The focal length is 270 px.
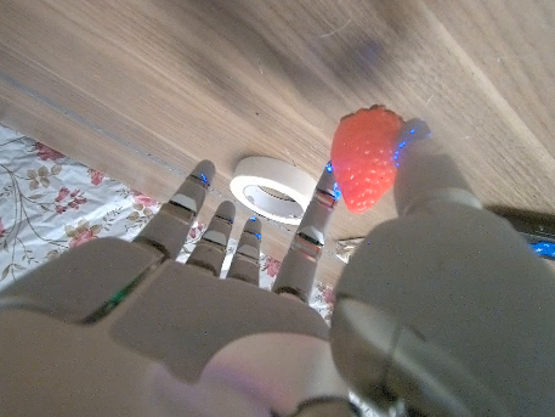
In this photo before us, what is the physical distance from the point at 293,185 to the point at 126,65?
17.9 cm

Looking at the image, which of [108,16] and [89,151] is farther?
[89,151]

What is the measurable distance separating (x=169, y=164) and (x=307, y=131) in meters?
0.253

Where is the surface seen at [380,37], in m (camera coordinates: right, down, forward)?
(0.053, -0.082, 0.144)

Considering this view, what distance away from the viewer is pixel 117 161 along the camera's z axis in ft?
1.547

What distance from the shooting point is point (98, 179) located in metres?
0.596

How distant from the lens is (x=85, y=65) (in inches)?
10.05

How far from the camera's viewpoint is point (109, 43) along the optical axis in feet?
0.713

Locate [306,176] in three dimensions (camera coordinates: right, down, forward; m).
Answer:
(0.031, -0.030, 0.289)

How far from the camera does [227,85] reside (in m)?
0.214

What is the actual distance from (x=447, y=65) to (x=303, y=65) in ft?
0.261

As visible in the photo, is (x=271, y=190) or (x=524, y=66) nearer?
(x=524, y=66)

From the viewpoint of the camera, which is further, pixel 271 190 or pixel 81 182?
pixel 81 182

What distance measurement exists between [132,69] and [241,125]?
0.336ft

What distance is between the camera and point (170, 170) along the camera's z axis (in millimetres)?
423

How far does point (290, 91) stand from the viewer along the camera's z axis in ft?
0.648

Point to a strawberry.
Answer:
[366,161]

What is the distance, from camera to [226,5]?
0.517 feet
